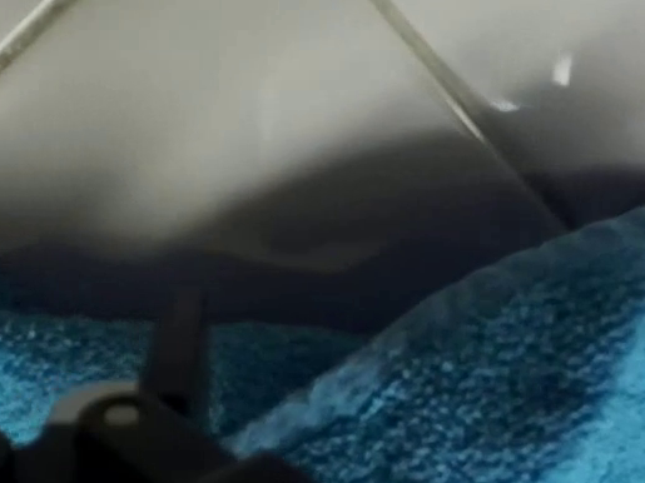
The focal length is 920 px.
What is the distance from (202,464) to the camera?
0.331 ft

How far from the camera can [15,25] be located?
18.0 centimetres

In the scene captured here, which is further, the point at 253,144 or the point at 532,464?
the point at 253,144

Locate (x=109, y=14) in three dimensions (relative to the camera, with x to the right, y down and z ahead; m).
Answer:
(-0.042, -0.045, 0.179)

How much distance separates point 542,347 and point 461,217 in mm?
43

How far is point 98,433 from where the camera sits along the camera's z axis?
110mm

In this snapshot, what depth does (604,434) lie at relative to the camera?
0.556 feet

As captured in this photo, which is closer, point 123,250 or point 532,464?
point 532,464

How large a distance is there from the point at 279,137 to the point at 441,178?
0.04m

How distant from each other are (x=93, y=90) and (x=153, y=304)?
53 mm

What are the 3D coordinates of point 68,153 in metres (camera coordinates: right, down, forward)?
(-0.054, -0.019, 0.194)

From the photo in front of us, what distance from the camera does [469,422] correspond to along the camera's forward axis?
0.16 m

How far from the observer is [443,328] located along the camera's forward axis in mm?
167

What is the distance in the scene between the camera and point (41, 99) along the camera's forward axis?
0.617ft

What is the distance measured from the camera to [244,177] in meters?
0.20

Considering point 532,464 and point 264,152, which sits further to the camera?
point 264,152

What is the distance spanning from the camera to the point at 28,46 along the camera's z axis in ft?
0.60

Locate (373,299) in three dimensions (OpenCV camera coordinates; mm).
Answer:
(12, 13, 210)

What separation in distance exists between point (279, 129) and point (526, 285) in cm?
6.0

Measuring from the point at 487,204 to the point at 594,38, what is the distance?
4.1 cm

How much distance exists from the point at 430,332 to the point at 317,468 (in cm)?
3.1
